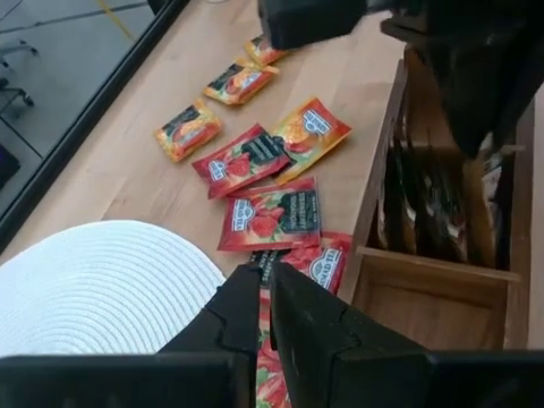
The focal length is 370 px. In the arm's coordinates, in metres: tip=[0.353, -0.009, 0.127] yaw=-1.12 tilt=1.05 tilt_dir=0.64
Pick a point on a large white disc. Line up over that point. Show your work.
Large white disc: at (64, 306)
Where the gripper would land: (319, 378)
Gap right in the image ~ -0.205 m
Gap up in the image ~ 0.076 m
Image right, in the arm's axes = (cos(yaw), sin(yaw)) = (cos(-1.12), sin(-1.12)) = (0.436, -0.900)
Image up, in the arm's axes = (-sin(yaw), cos(yaw)) = (0.900, 0.436)
Move = gap right * image right + gap up * image up = -0.205 * (0.436, -0.900) + 0.076 * (0.900, 0.436) = (-0.021, 0.218) m
Target = tip + move = (0.353, -0.009) + (-0.021, 0.218) = (0.332, 0.209) m
Distance to move = sqrt((-0.021)**2 + 0.218**2) = 0.219 m
Lined up already (within 0.02 m)? 0.219 >= 0.02, so no
